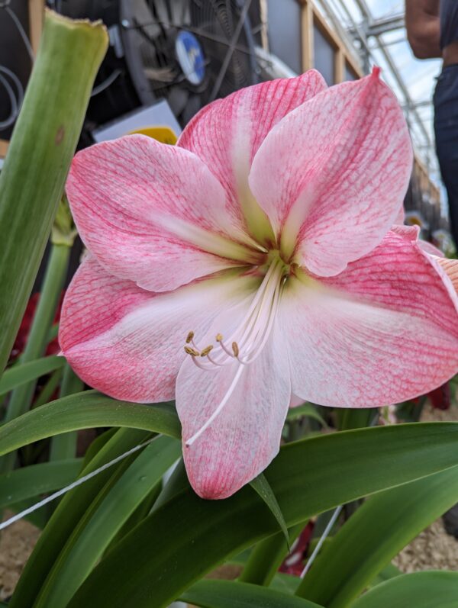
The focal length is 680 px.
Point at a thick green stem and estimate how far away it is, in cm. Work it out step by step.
Location: (70, 438)
Edge pixels: (62, 459), (71, 368)
Size in the image = sqrt((71 - 62)^2 + (459 - 368)^2) = 91 px
Actual size: about 8.0 cm
Distance = focal length * actual size / size in the image = 680 * 8.0 / 91 = 59.8 cm
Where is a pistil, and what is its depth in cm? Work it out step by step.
Location: (241, 336)
Edge pixels: (186, 444), (284, 264)
Size in the image = sqrt((284 - 186)^2 + (444 - 264)^2) = 205 px
Actual size: about 10.1 cm
Distance = focal length * actual size / size in the image = 680 * 10.1 / 205 = 33.5 cm
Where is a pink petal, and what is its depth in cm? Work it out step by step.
Location: (335, 175)
Edge pixels: (300, 263), (375, 72)
Size in the image = sqrt((375 - 300)^2 + (263 - 72)^2) = 205 px
Actual size: about 9.1 cm
Distance = focal length * actual size / size in the image = 680 * 9.1 / 205 = 30.2 cm
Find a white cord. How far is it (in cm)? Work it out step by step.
Location: (321, 540)
Edge pixels: (301, 577), (341, 504)
Size in the image = sqrt((341 - 301)^2 + (577 - 504)^2) = 83 px
Actual size: about 4.8 cm
Distance = focal length * actual size / size in the image = 680 * 4.8 / 83 = 39.3 cm
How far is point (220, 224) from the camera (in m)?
0.347
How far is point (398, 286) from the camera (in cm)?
30.2
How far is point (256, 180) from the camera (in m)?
0.321
